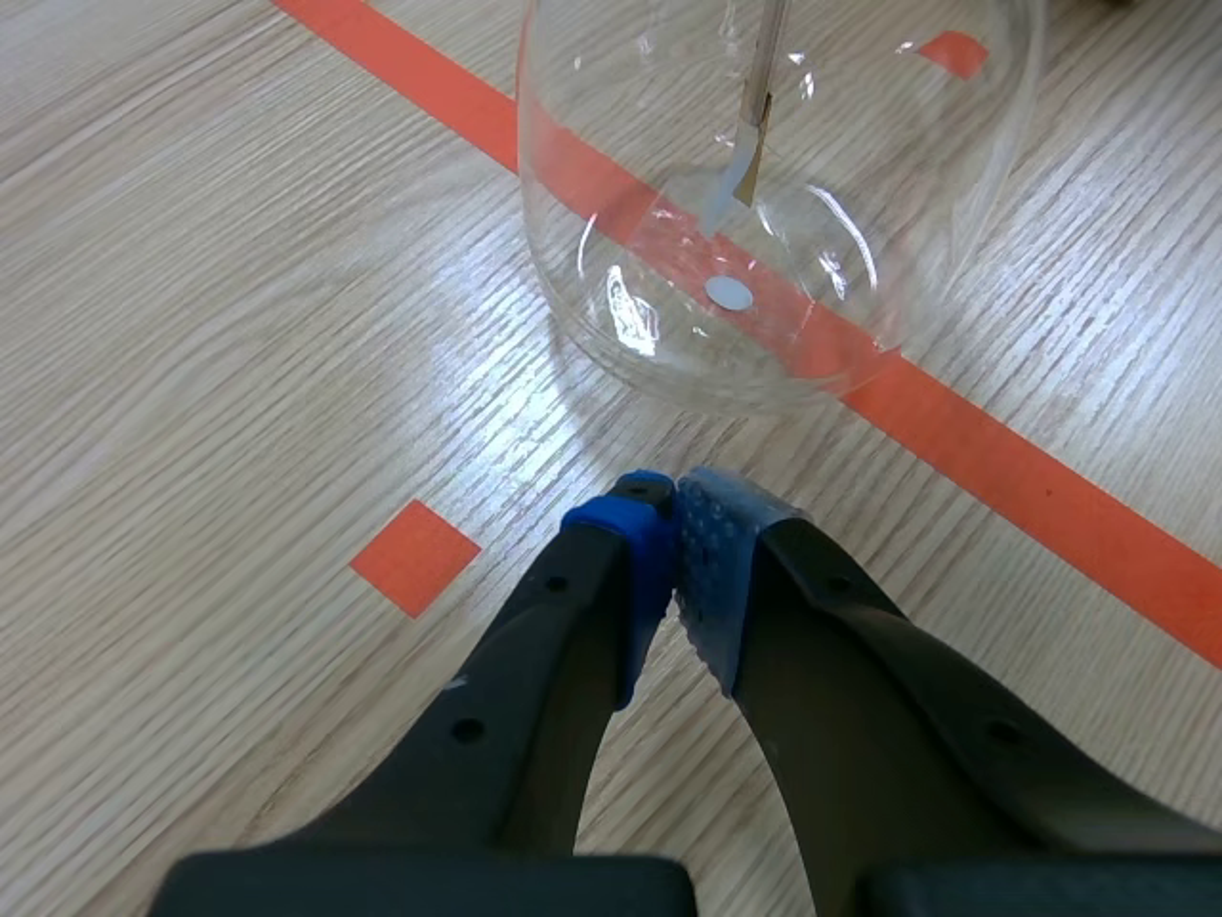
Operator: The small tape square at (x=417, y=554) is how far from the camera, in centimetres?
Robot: approx. 15.8cm
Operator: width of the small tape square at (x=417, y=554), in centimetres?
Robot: approx. 2.0cm
